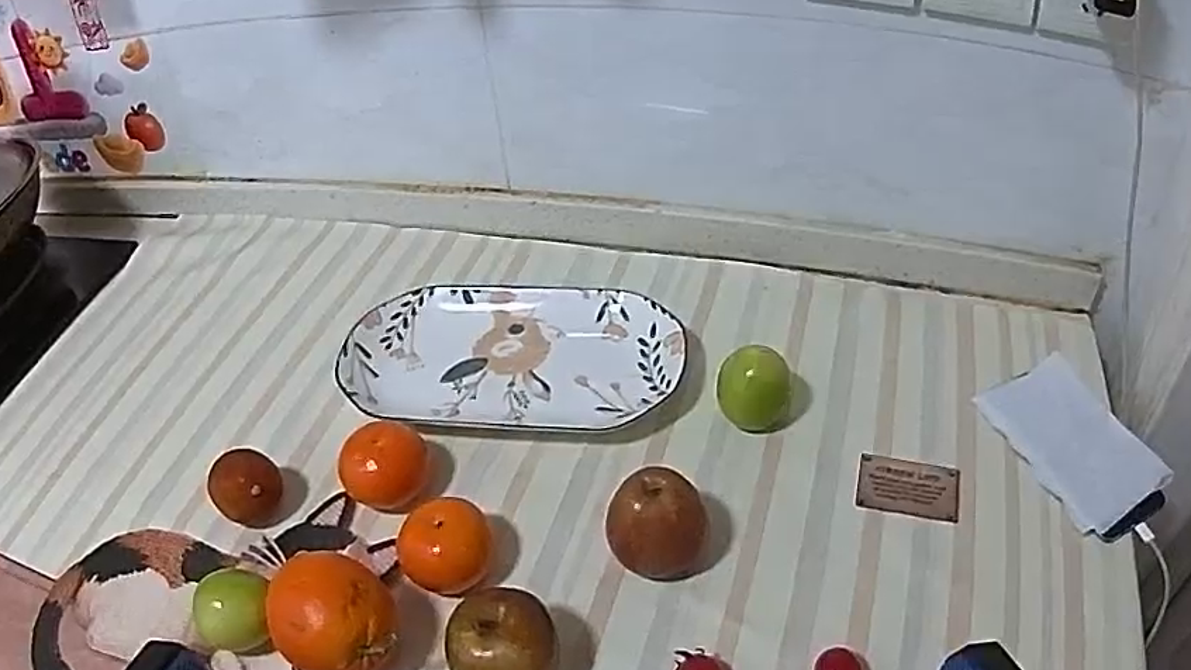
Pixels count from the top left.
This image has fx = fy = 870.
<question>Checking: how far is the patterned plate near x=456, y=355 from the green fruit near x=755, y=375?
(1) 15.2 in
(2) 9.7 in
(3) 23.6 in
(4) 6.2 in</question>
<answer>(2) 9.7 in</answer>
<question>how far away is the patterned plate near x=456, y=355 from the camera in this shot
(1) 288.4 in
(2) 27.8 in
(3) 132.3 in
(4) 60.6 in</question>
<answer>(2) 27.8 in</answer>
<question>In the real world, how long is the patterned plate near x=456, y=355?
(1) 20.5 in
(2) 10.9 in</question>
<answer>(2) 10.9 in</answer>
